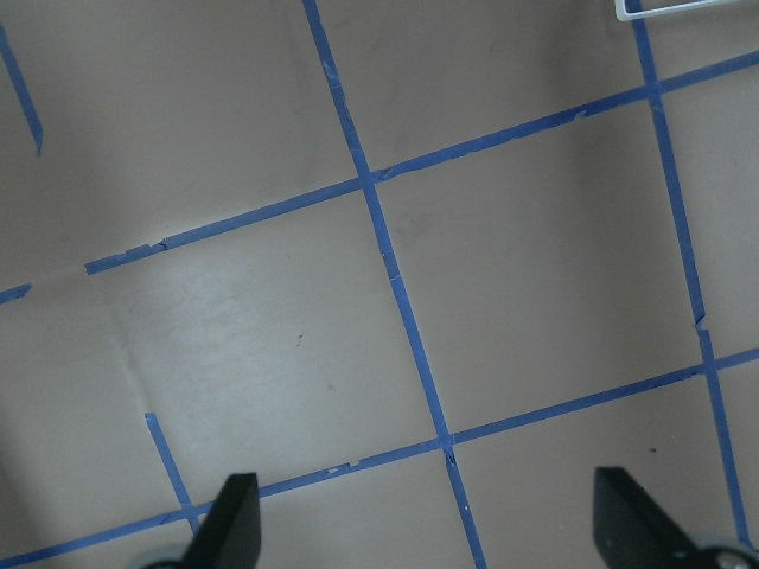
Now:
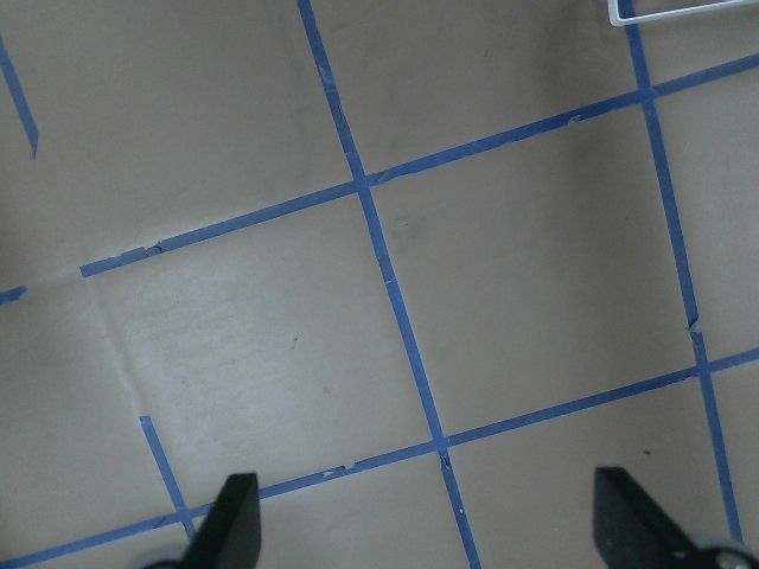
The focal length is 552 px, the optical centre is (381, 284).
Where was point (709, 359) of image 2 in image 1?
[716, 357]
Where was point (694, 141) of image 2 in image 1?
[701, 137]
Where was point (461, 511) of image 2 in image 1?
[466, 508]
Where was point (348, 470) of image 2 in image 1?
[352, 467]
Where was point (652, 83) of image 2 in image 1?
[659, 79]
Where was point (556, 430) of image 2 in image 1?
[562, 428]
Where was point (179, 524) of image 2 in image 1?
[185, 521]
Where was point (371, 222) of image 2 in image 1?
[376, 219]
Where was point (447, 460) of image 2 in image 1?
[452, 457]
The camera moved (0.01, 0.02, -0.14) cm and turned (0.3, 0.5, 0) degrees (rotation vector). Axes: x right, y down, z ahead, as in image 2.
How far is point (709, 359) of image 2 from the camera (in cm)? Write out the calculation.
In image 1: (716, 357)
Lens distortion: small
Corrected for the turn = (716, 357) rotated by (-0.3, -0.5, 0) degrees = (710, 360)
Disparity in x = 710 − 709 = 1 px, too small to triangulate
Estimated depth ≈ 47.9 cm
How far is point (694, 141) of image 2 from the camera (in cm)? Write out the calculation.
In image 1: (701, 137)
Lens distortion: small
Corrected for the turn = (701, 137) rotated by (-0.3, -0.5, 0) degrees = (694, 141)
Disparity in x = 694 − 694 = 0 px, too small to triangulate
Estimated depth ≈ 44.5 cm
